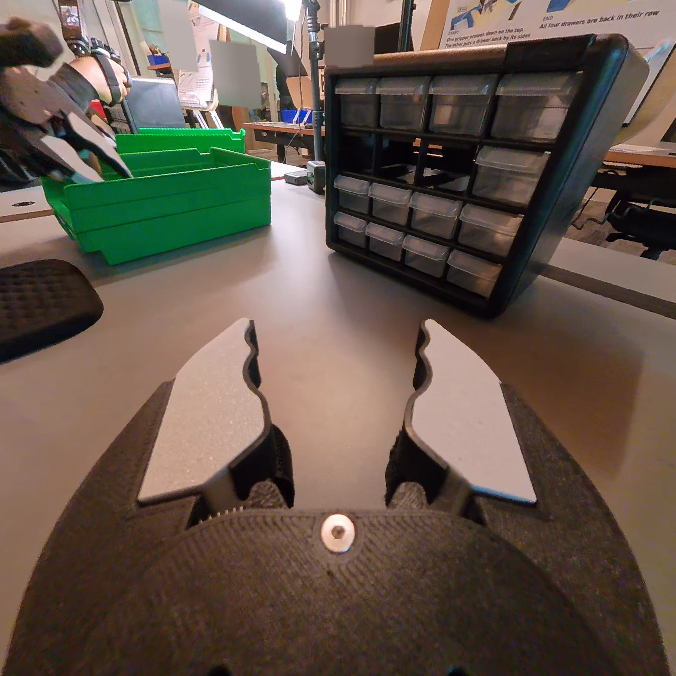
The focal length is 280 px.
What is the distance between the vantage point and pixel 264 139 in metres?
2.740

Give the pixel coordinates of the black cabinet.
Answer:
(566, 217)

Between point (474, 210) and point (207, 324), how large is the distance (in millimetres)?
289

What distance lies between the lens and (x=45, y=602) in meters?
0.045

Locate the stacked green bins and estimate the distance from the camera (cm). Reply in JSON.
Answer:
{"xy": [171, 208], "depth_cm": 39.6}

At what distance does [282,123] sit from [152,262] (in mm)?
3119

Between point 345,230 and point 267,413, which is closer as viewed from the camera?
point 267,413

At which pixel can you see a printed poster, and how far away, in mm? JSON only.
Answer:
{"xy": [548, 22], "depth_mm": 345}

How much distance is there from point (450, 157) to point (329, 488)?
31.3 cm

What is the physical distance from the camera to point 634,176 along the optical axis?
1.233 metres

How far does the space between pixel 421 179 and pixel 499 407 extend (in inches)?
11.55

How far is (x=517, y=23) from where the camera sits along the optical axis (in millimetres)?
365

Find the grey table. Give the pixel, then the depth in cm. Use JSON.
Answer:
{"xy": [329, 311], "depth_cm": 31.9}

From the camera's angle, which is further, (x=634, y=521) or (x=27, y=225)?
(x=27, y=225)

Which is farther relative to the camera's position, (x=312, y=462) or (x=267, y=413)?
(x=312, y=462)

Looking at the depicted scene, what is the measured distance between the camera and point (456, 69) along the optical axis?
231mm

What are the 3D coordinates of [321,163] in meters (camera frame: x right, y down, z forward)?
(-0.041, -0.428, 0.695)

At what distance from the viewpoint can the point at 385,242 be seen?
371 mm

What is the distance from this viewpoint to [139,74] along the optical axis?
4.082 m

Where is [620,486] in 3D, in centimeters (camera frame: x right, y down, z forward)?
(17.7, 9.3, 17.7)

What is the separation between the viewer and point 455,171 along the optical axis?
11.00 inches
